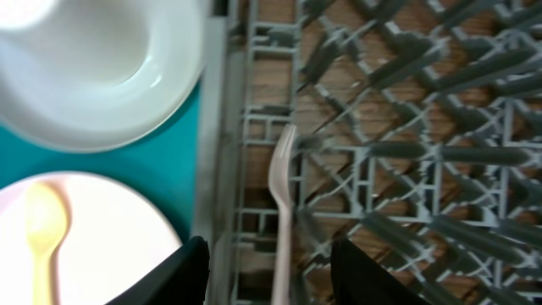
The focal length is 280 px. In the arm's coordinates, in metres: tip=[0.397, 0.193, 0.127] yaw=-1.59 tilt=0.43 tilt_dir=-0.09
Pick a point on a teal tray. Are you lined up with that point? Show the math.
Teal tray: pixel (153, 164)
Going straight down, the gripper lands at: (264, 194)
Offset right in the image ≈ -0.089 m
Offset up in the image ≈ 0.023 m
Image right, in the arm's axes = (cos(yaw), sin(yaw)) = (cos(-1.59), sin(-1.59)) = (-0.019, -1.000)
Image up, in the arm's axes = (-sin(yaw), cos(yaw)) = (1.000, -0.019)
Move = offset right × image right + offset up × image up = -0.089 × (-0.019, -1.000) + 0.023 × (1.000, -0.019) = (0.025, 0.089) m
Goal = tip + move = (0.397, 0.193) + (0.025, 0.089) = (0.422, 0.282) m
Length of the move = √(0.025² + 0.089²) = 0.092 m
Lined up (within 0.02 m)? 0.092 ≥ 0.02, so no
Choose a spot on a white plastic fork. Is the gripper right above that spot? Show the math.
White plastic fork: pixel (279, 181)
Going straight down, the gripper lands at: (264, 194)
Offset right in the image ≈ 0.010 m
Offset up in the image ≈ 0.013 m
Image right, in the arm's axes = (cos(yaw), sin(yaw)) = (cos(-1.59), sin(-1.59)) = (-0.019, -1.000)
Image up, in the arm's axes = (-sin(yaw), cos(yaw)) = (1.000, -0.019)
Move = offset right × image right + offset up × image up = 0.010 × (-0.019, -1.000) + 0.013 × (1.000, -0.019) = (0.013, -0.010) m
Goal = tip + move = (0.397, 0.193) + (0.013, -0.010) = (0.410, 0.183) m
Length of the move = √(0.013² + (-0.010)²) = 0.016 m
Lined up (within 0.02 m)? 0.016 < 0.02, so yes
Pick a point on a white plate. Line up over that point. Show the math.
White plate: pixel (121, 240)
Going straight down, the gripper lands at: (264, 194)
Offset right in the image ≈ -0.113 m
Offset up in the image ≈ -0.037 m
Image right, in the arm's axes = (cos(yaw), sin(yaw)) = (cos(-1.59), sin(-1.59)) = (-0.019, -1.000)
Image up, in the arm's axes = (-sin(yaw), cos(yaw)) = (1.000, -0.019)
Move = offset right × image right + offset up × image up = -0.113 × (-0.019, -1.000) + (-0.037) × (1.000, -0.019) = (-0.035, 0.114) m
Goal = tip + move = (0.397, 0.193) + (-0.035, 0.114) = (0.362, 0.307) m
Length of the move = √((-0.035)² + 0.114²) = 0.119 m
Lined up before the move (within 0.02 m)? 0.119 ≥ 0.02, so no
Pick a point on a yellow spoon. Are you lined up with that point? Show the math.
Yellow spoon: pixel (46, 213)
Going straight down, the gripper lands at: (264, 194)
Offset right in the image ≈ -0.168 m
Offset up in the image ≈ -0.014 m
Image right, in the arm's axes = (cos(yaw), sin(yaw)) = (cos(-1.59), sin(-1.59)) = (-0.019, -1.000)
Image up, in the arm's axes = (-sin(yaw), cos(yaw)) = (1.000, -0.019)
Move = offset right × image right + offset up × image up = -0.168 × (-0.019, -1.000) + (-0.014) × (1.000, -0.019) = (-0.011, 0.168) m
Goal = tip + move = (0.397, 0.193) + (-0.011, 0.168) = (0.386, 0.361) m
Length of the move = √((-0.011)² + 0.168²) = 0.168 m
Lined up (within 0.02 m)? 0.168 ≥ 0.02, so no
